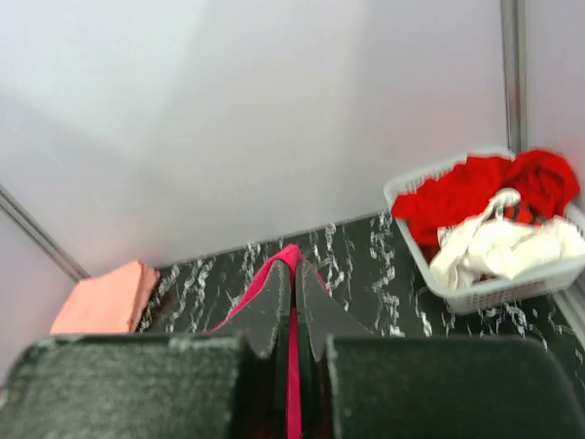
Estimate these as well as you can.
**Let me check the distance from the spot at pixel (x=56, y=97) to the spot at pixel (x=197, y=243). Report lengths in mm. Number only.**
467

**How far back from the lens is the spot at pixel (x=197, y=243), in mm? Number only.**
1042

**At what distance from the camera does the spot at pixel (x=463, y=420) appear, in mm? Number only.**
29

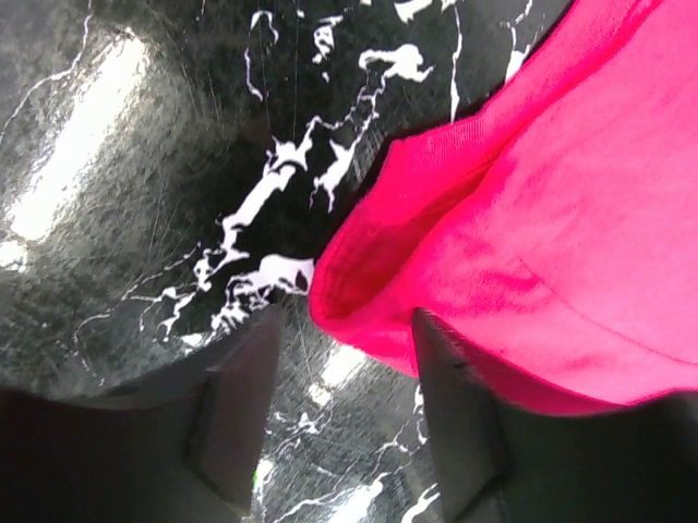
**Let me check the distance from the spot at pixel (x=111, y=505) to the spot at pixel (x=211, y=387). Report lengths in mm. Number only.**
29

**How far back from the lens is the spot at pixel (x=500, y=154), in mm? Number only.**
146

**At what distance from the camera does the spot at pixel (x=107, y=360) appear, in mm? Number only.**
141

